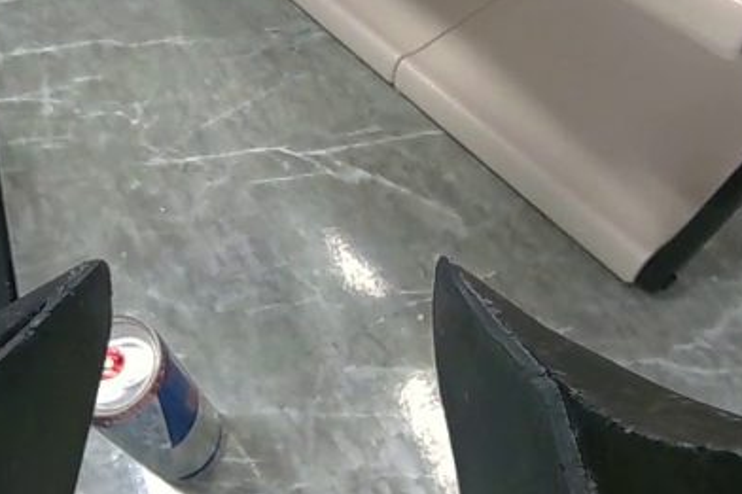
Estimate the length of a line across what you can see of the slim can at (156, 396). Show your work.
Real span: about 5.0 cm
Opposite edges: (104, 435), (186, 374)
Span in the image = sqrt((186 - 104)^2 + (435 - 374)^2) = 102 px
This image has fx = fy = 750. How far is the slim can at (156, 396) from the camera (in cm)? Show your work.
Distance = focal length * real span / span in the image = 750 * 5.0 / 102 = 36.8 cm
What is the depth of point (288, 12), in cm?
66.1
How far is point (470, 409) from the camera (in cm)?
11.3
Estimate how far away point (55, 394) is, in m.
0.115
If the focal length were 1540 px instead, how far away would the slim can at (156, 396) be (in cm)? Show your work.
Distance = focal length * real span / span in the image = 1540 * 5.0 / 102 = 75.5 cm
